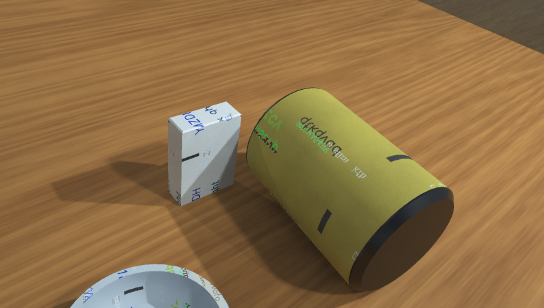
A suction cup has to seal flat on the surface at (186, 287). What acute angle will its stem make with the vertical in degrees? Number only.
80
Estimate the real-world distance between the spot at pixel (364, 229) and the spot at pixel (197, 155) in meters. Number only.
0.109
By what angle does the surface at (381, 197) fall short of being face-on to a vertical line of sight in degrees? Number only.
33
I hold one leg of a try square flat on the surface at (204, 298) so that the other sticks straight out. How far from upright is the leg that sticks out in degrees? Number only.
82
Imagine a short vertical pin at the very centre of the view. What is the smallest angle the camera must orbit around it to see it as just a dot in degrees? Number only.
52
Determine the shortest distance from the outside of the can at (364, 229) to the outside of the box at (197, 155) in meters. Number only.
0.007
